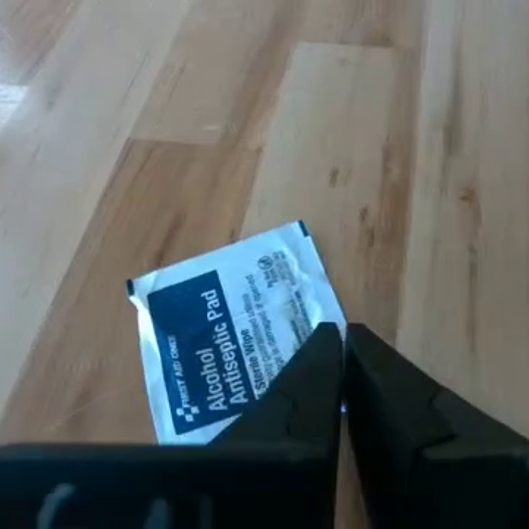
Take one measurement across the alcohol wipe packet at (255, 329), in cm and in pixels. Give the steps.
Real size ~ 4.6 cm
Edges: (144, 369), (337, 301)
Size in pixels = sqrt((337 - 144)**2 + (369 - 301)**2) = 205 px
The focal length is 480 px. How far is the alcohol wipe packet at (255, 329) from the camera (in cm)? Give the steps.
Distance = focal length * real size / size in pixels = 480 * 4.6 / 205 = 10.8 cm
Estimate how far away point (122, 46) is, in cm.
15.7
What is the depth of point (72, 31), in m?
0.16
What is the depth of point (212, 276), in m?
0.12
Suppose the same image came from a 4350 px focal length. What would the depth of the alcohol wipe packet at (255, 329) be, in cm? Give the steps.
Distance = focal length * real size / size in pixels = 4350 * 4.6 / 205 = 97.6 cm
